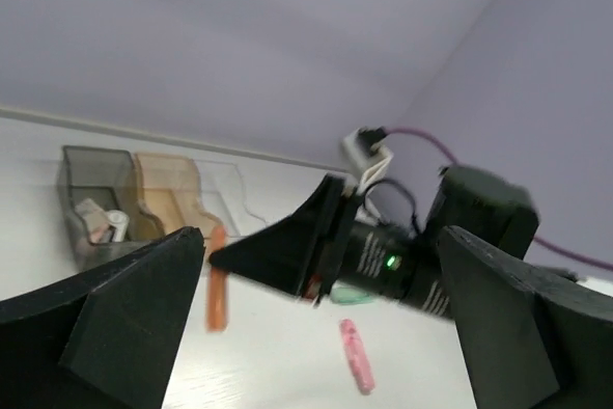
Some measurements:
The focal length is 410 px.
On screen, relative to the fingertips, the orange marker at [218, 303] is lower.
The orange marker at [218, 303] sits 19.9 centimetres from the gripper's fingertips.
